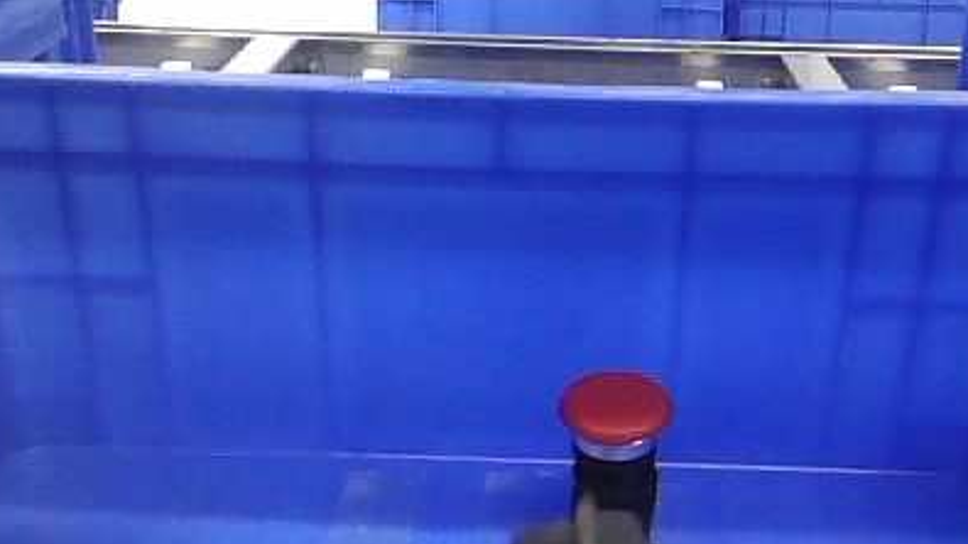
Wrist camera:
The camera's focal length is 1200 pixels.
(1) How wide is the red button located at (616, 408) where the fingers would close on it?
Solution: 3.8 cm
